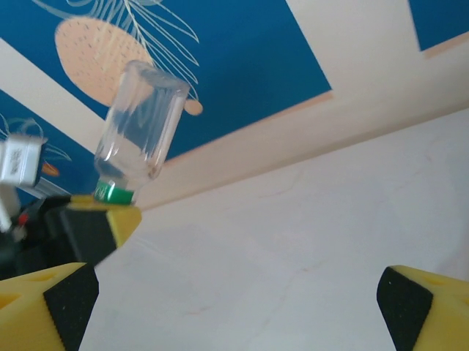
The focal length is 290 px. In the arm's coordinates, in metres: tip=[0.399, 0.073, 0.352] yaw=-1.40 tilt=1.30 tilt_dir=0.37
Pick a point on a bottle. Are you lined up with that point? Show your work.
Bottle: at (143, 115)
Where the gripper would land if lowered vertically: below the image
Gap right in the image ~ -0.103 m
Gap up in the image ~ 0.179 m
Image right, in the arm's axes = (cos(yaw), sin(yaw)) = (cos(-1.40), sin(-1.40)) = (0.170, -0.985)
Image up, in the arm's axes = (-sin(yaw), cos(yaw)) = (0.985, 0.170)
Move = gap right * image right + gap up * image up = -0.103 * (0.170, -0.985) + 0.179 * (0.985, 0.170) = (0.159, 0.132) m
Target = tip + move = (0.399, 0.073) + (0.159, 0.132) = (0.558, 0.205) m
Length of the move = sqrt(0.159**2 + 0.132**2) = 0.207 m
Lined up (within 0.02 m)? 0.207 >= 0.02, so no
